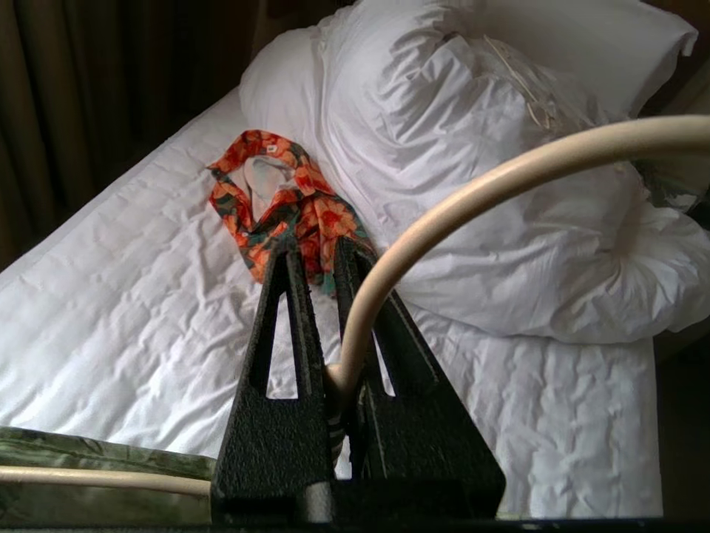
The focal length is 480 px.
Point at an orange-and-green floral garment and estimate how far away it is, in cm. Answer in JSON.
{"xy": [289, 200], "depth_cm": 89.9}
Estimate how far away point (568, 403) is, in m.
0.846
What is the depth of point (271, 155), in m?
1.034
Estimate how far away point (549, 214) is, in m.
0.845
